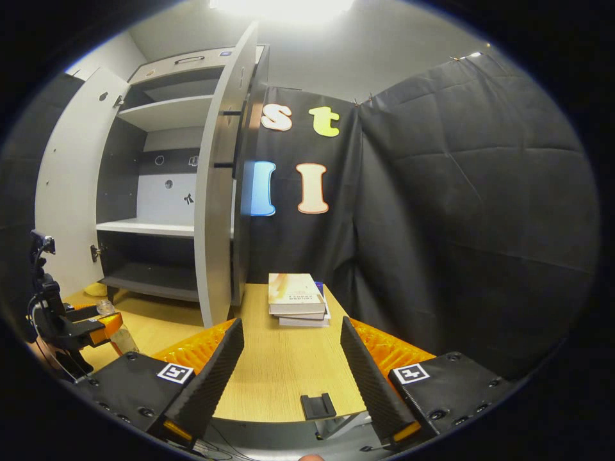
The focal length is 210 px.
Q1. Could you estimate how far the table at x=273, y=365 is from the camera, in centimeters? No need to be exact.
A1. 40

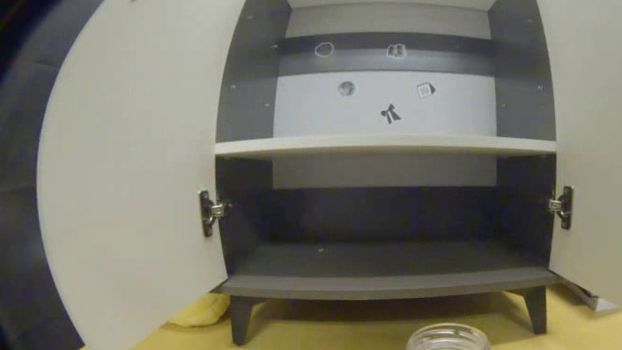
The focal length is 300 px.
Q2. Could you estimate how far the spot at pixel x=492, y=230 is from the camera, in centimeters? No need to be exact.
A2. 53

